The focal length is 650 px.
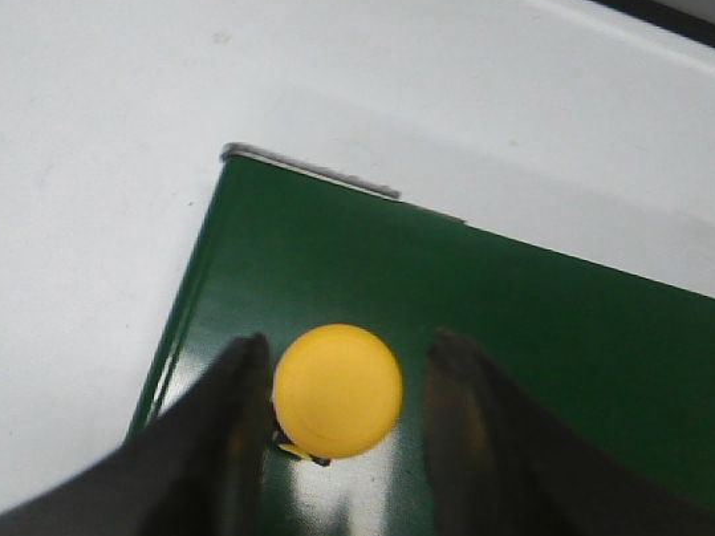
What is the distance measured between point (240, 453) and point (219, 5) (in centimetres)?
32.2

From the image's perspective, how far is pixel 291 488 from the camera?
25.1cm

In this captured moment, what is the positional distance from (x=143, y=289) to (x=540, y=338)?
0.188 m

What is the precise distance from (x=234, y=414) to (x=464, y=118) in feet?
1.009

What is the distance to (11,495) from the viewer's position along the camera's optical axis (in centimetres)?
29.2

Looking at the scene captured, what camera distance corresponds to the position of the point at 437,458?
0.402ft

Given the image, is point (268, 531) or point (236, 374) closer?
point (236, 374)

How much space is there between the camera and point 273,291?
26.5cm

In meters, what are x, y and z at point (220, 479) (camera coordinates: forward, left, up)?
(0.091, 0.019, -0.029)

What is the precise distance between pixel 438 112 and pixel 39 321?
23.8cm

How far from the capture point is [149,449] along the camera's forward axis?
85mm

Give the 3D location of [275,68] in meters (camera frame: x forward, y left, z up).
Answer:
(0.362, 0.047, 0.113)

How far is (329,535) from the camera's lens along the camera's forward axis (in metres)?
0.250

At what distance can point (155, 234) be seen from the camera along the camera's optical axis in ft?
1.075

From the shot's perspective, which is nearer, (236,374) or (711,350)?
(236,374)

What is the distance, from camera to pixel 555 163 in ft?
1.252

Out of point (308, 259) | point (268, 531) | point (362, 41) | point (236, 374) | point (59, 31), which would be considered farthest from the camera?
point (362, 41)

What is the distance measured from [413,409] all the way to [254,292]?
8.0 cm

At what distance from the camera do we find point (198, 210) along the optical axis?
0.335 metres

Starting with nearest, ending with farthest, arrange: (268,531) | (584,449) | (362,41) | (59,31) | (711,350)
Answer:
(584,449) < (268,531) < (711,350) < (59,31) < (362,41)

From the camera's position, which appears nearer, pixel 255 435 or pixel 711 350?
pixel 255 435

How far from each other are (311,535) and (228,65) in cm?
24.4

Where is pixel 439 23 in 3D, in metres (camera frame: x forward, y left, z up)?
(0.391, -0.050, 0.150)
